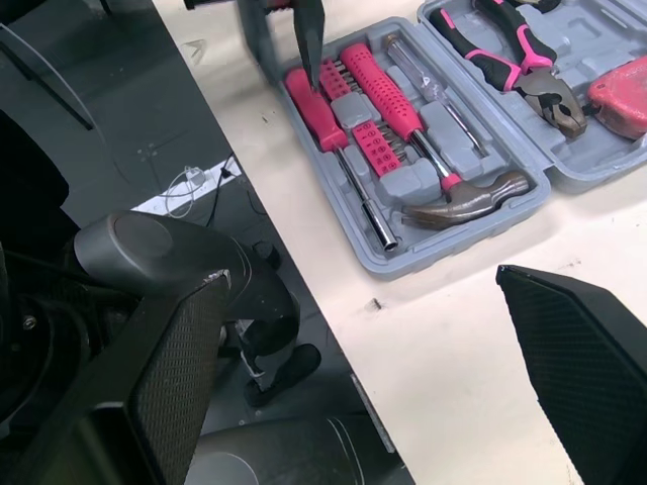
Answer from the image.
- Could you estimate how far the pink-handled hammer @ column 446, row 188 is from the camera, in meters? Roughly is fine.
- About 0.25 m
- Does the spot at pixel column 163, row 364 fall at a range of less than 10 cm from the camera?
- Yes
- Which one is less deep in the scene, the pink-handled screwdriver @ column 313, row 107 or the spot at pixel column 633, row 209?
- The spot at pixel column 633, row 209
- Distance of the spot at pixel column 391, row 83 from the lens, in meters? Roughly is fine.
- About 0.29 m
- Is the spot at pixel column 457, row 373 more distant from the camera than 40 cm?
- No
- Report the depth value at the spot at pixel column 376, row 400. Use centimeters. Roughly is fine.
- About 22 cm
